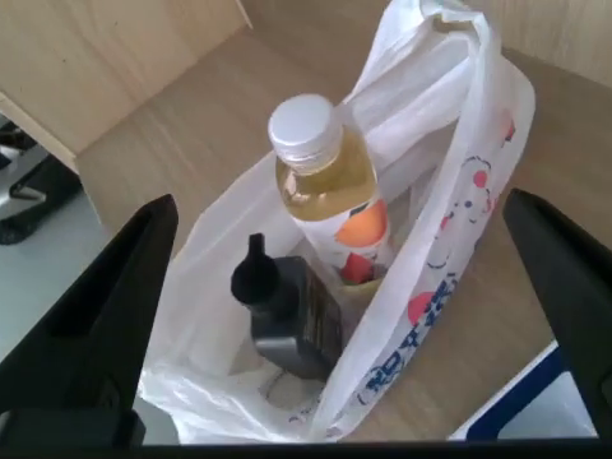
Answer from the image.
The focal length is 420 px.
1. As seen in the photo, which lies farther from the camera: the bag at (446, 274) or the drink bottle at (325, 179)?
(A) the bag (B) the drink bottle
A
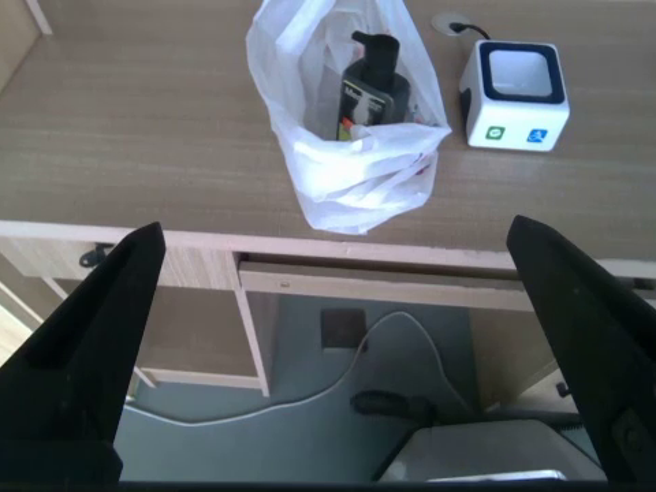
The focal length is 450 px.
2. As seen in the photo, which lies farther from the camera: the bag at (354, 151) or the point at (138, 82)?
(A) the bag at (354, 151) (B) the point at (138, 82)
B
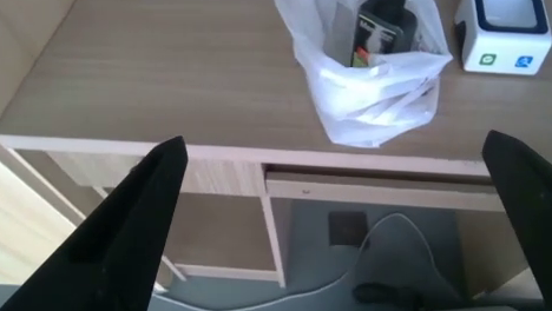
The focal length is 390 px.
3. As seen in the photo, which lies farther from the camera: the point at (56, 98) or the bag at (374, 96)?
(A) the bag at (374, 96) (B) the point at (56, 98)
B
